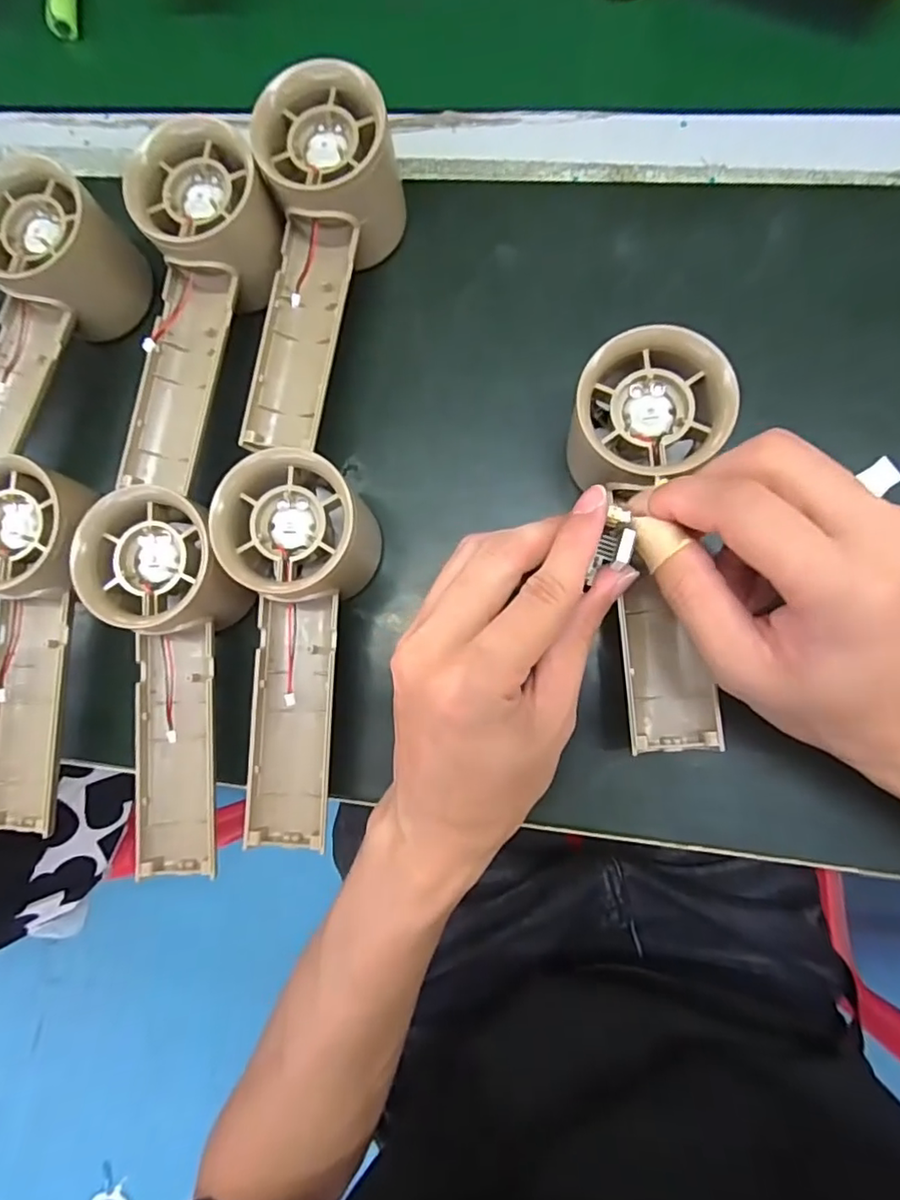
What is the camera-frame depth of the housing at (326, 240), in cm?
25.9
